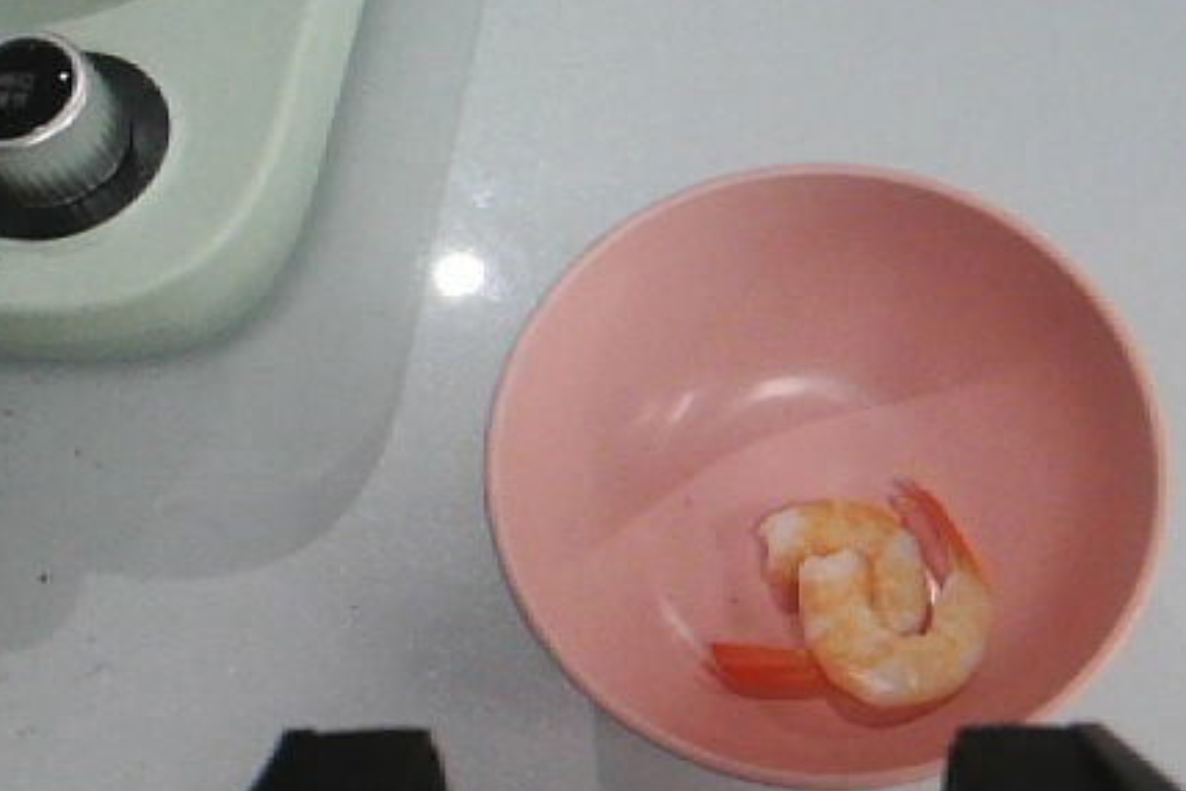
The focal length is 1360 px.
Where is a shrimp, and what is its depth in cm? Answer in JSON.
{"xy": [883, 607], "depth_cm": 29.9}
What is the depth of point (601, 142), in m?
0.377
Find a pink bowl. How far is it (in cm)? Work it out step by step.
Location: (617, 383)
Opposite edges: (534, 632), (1110, 314)
Apparent span = √((1110 − 534)² + (632 − 314)²) = 658 px
Real span ≈ 13.4 cm
Depth = focal length × real span / apparent span = 1360 × 13.4 / 658 = 27.7 cm
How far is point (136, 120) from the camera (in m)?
0.309
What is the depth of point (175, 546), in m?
0.335
